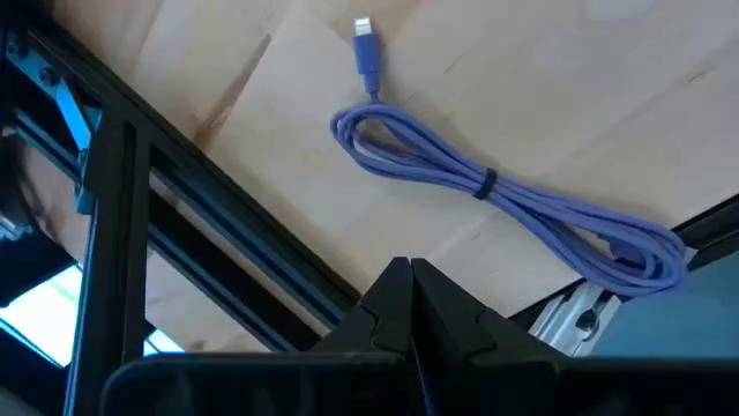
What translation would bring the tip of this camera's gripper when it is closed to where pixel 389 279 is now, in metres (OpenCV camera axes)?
(-0.006, -0.004, -0.024)

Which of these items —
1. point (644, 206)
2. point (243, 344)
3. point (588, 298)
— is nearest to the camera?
point (644, 206)

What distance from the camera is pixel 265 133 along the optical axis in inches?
7.96

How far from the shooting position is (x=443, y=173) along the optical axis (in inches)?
6.89

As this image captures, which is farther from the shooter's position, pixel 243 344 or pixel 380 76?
pixel 243 344

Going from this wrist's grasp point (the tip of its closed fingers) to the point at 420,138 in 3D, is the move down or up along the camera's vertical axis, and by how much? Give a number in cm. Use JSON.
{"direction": "up", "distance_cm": 5.3}

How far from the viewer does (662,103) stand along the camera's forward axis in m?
0.149

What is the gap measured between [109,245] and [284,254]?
88 millimetres

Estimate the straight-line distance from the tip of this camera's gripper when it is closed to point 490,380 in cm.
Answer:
6.1

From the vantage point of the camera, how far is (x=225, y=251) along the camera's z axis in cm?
24.1

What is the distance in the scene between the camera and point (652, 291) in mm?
176

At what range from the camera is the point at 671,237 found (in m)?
0.159

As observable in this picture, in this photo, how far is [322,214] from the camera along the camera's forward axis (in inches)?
8.61

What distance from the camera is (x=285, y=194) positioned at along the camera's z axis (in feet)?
0.717

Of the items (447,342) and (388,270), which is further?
(388,270)

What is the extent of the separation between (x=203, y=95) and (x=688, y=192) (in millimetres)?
239

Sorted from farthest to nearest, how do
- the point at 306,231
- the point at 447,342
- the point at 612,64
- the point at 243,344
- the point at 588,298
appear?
1. the point at 243,344
2. the point at 306,231
3. the point at 588,298
4. the point at 612,64
5. the point at 447,342

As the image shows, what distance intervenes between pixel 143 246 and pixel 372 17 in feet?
0.498

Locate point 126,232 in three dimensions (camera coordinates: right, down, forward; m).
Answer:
(-0.120, 0.010, 0.181)

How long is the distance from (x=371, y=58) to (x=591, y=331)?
0.180 m

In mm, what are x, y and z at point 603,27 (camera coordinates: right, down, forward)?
(89, -71, 142)

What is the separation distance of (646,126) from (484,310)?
0.136m

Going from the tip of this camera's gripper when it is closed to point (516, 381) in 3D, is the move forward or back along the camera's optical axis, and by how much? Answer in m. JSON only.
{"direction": "back", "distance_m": 0.068}

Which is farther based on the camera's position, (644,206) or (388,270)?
(644,206)

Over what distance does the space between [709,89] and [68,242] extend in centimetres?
39.9

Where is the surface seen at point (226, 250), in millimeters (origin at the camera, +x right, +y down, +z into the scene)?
(-93, 25, 239)

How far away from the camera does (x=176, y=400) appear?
35 millimetres
